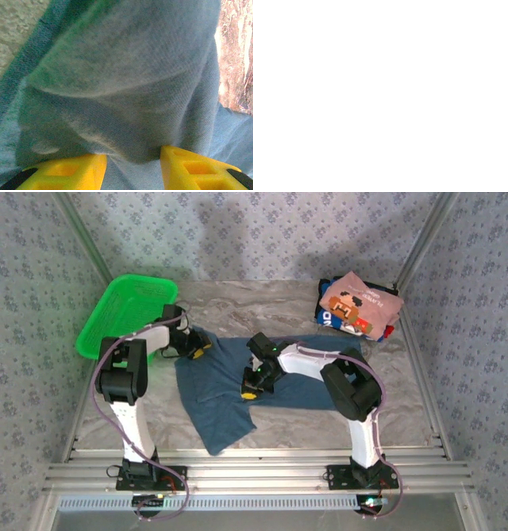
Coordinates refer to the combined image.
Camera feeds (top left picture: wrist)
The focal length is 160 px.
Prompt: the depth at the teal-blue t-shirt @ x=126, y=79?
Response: approx. 76mm

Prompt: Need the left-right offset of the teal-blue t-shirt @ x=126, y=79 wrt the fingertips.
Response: 2mm to the left

